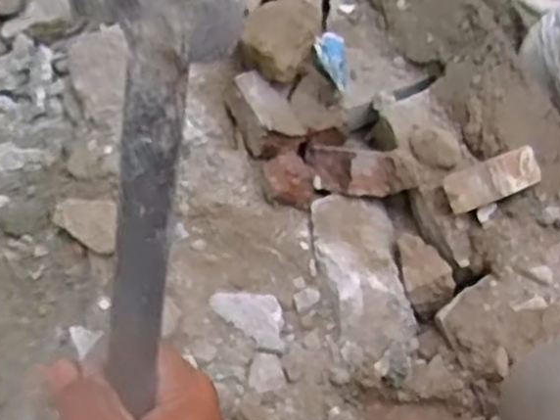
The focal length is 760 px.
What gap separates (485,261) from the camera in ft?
2.422

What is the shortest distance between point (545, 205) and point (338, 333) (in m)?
0.242

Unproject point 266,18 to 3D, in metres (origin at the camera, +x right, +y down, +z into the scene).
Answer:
(-0.010, -0.191, 0.811)

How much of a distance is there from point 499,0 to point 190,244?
47.8 cm

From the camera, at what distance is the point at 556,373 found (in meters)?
0.413

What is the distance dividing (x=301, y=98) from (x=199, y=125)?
11.1 centimetres

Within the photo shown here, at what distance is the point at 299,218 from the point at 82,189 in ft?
0.719

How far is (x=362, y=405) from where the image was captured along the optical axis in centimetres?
71.3

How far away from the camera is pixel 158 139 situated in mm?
284

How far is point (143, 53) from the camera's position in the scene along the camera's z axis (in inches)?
10.70

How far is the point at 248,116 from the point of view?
837 mm

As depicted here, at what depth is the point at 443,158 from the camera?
77.4 centimetres

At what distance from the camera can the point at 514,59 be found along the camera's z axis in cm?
78.6

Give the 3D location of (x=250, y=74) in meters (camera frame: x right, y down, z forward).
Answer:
(-0.028, -0.138, 0.830)

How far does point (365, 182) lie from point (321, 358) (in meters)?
0.188

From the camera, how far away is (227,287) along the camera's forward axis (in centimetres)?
77.2

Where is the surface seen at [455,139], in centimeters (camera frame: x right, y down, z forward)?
(18.1, -7.2, 78.1)

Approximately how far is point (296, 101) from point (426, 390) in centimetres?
33.9
